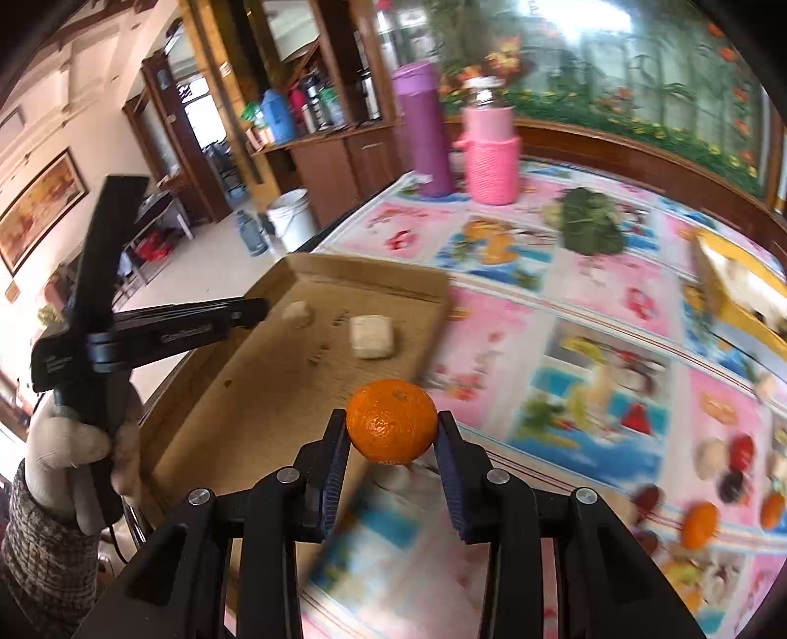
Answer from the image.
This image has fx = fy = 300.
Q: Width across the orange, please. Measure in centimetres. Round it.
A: 3 centimetres.
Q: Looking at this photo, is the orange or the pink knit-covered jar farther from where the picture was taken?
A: The pink knit-covered jar.
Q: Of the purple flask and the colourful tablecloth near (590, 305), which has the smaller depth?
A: The colourful tablecloth.
